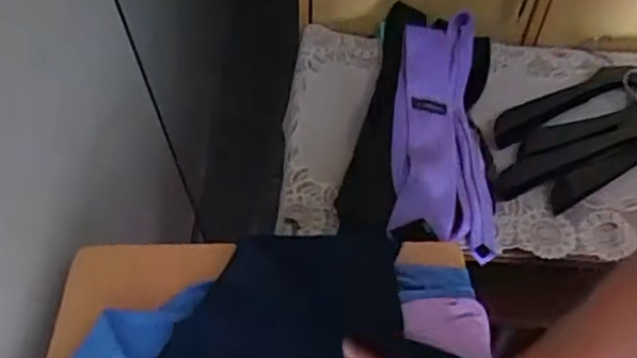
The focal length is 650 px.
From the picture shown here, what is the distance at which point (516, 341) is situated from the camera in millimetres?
950

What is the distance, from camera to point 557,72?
3.182 feet

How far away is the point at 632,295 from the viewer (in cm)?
44.3

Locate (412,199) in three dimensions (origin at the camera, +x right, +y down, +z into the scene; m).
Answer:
(0.109, 0.024, 0.765)

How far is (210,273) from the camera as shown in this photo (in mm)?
671

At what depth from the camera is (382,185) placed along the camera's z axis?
0.770 metres

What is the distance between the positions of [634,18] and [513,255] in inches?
17.93

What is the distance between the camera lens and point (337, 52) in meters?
0.985

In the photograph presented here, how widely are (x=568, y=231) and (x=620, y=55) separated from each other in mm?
367

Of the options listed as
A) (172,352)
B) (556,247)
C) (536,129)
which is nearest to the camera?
(172,352)

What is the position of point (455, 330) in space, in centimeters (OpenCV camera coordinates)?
(12.4, 13.8, 59.7)

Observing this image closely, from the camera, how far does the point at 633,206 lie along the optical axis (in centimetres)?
82.3

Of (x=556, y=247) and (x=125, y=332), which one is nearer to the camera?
(x=125, y=332)

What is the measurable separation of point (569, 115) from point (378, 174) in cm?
30.2

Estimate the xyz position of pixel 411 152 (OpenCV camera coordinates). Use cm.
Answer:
(11.2, -3.2, 79.0)

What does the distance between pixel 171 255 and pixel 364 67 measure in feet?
1.425

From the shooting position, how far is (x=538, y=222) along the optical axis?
2.654ft

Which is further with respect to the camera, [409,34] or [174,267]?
[409,34]

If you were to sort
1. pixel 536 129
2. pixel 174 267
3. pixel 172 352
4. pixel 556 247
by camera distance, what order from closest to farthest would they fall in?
pixel 172 352 → pixel 174 267 → pixel 556 247 → pixel 536 129

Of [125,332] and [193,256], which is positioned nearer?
[125,332]

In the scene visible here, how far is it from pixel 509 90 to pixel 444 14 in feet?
0.631

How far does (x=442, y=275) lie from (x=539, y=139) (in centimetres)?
31.5

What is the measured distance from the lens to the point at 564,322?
0.464 metres
